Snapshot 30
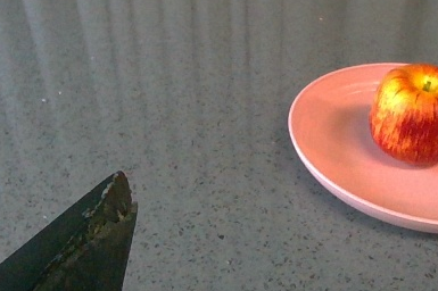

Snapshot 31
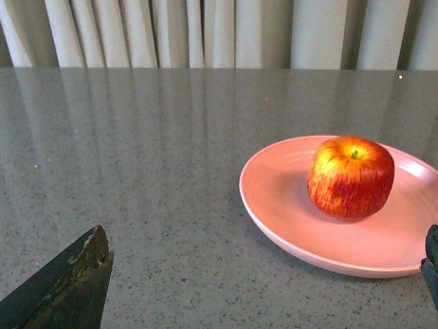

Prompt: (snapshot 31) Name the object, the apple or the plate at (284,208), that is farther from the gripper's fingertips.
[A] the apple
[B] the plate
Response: [B] the plate

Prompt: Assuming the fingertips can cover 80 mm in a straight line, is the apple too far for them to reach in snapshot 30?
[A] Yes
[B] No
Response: [A] Yes

